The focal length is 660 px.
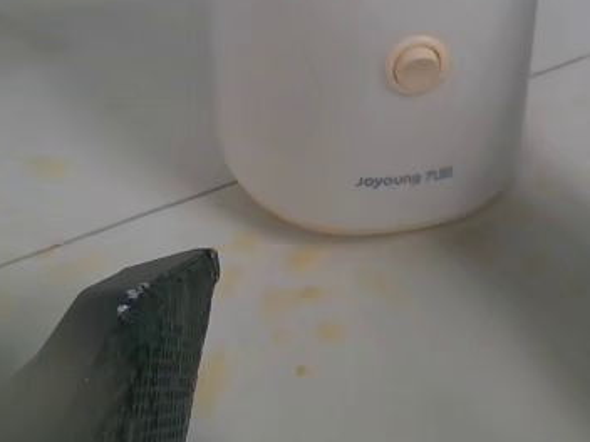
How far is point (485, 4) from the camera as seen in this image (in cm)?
20.8

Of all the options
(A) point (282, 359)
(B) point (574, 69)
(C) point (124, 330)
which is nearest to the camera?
(C) point (124, 330)

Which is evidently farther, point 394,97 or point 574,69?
point 574,69

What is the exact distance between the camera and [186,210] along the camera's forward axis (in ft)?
0.911

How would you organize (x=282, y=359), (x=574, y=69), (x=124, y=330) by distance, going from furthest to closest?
1. (x=574, y=69)
2. (x=282, y=359)
3. (x=124, y=330)

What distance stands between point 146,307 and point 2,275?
0.657ft

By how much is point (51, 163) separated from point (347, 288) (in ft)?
0.491

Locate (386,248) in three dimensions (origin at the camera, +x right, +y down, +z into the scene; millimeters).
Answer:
(36, 11, 256)

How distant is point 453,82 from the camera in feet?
0.718

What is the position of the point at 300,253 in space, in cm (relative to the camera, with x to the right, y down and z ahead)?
(0.3, 1.2, 25.6)

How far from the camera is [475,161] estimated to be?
24.6 centimetres

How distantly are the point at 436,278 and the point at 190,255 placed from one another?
0.160 meters

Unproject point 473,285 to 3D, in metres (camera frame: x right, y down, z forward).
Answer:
(0.066, 0.024, 0.238)

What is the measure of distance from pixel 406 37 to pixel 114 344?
0.163 m

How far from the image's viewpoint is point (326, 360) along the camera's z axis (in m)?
0.213

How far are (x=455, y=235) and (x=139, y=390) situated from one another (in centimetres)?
20.5

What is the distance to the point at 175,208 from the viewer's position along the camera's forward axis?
27.9cm

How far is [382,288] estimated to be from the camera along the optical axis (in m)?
0.239

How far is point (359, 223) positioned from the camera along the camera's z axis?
9.87 inches

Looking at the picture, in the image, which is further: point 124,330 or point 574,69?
point 574,69

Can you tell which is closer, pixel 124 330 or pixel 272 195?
pixel 124 330

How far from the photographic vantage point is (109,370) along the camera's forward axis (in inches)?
2.62
